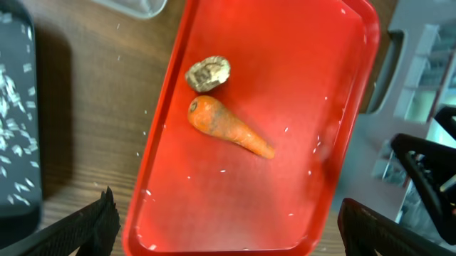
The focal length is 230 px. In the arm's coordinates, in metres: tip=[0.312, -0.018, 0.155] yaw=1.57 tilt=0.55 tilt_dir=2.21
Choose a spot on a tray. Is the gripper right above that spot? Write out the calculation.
Tray: at (298, 45)
Going straight down, the gripper lands at: (157, 140)
Offset right in the image: about 0.185 m
Offset up in the image: about 0.115 m
Image right, in the arm's axes = (cos(yaw), sin(yaw)) = (cos(1.57), sin(1.57)) = (0.001, 1.000)
Image up, in the arm's axes = (-sin(yaw), cos(yaw)) = (-1.000, 0.001)
Move = offset right * image right + offset up * image up = 0.185 * (0.001, 1.000) + 0.115 * (-1.000, 0.001) = (-0.115, 0.185) m
Goal = tip + move = (0.312, -0.018) + (-0.115, 0.185) = (0.197, 0.167) m
Length of the move = sqrt((-0.115)^2 + 0.185^2) = 0.218 m
Lined up (within 0.02 m)? 0.218 >= 0.02, so no
